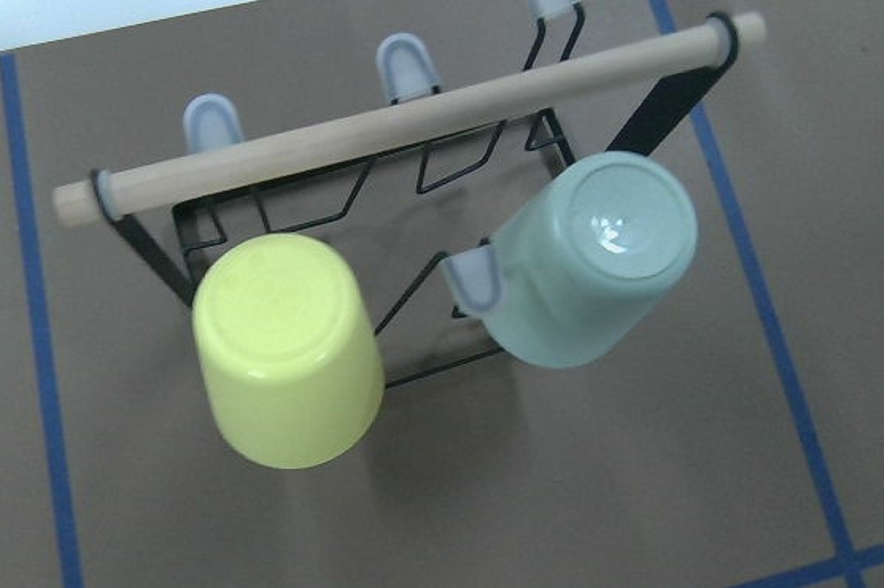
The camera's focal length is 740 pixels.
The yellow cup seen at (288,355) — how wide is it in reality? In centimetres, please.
That'd be about 6.3 cm.
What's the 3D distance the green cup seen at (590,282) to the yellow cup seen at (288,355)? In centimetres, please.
roughly 10.8 cm
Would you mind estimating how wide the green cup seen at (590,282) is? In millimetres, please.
Around 63 mm, I'd say.
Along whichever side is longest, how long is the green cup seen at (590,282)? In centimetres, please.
It's about 9.8 cm long.
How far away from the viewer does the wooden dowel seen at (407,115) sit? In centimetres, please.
Estimated at 24.5 cm.
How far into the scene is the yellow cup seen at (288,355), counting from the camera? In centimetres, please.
It's roughly 24.7 cm from the lens.
